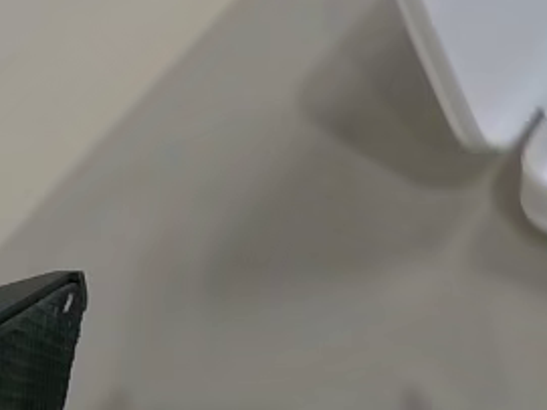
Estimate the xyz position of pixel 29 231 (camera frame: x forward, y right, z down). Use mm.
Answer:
(287, -87, 10)

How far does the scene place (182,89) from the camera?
33.0 cm

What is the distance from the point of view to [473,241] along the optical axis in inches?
9.09

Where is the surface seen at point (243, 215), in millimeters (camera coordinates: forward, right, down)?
(260, -10, 3)

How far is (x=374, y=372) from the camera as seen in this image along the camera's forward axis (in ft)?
0.673

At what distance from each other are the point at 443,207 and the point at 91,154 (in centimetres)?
14.2

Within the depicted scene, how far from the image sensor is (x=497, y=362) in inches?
7.83

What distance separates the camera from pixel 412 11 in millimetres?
211

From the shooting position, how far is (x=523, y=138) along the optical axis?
0.253 meters

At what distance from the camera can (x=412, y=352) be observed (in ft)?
0.679

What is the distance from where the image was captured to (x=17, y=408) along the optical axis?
0.261ft

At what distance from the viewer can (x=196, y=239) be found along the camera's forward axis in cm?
25.8

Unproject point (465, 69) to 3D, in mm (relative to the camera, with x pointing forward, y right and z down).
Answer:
(222, 53, -37)

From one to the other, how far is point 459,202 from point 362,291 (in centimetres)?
4.4
